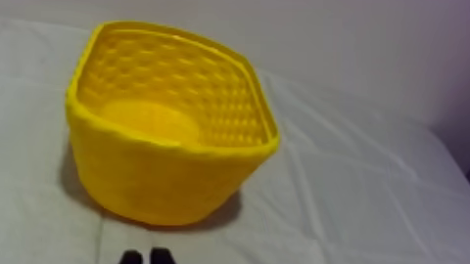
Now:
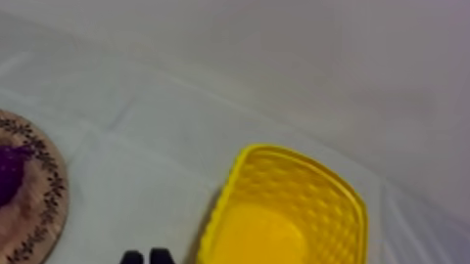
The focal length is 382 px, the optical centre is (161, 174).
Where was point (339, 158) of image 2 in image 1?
hidden
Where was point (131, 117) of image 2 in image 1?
out of view
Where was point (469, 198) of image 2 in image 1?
[359, 75]
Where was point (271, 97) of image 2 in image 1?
[127, 17]
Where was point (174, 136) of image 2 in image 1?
[33, 62]
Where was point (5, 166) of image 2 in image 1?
out of view
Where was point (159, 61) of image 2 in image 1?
[10, 11]
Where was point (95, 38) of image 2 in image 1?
out of view
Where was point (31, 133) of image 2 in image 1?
out of view
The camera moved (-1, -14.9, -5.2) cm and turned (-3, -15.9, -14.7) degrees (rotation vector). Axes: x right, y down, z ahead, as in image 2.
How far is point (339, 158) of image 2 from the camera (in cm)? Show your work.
Same point in image 1: hidden, so can't triangulate
Depth ~ 61.3 cm
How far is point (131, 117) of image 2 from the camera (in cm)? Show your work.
Same point in image 1: out of view, so can't triangulate
Depth ~ 56.6 cm
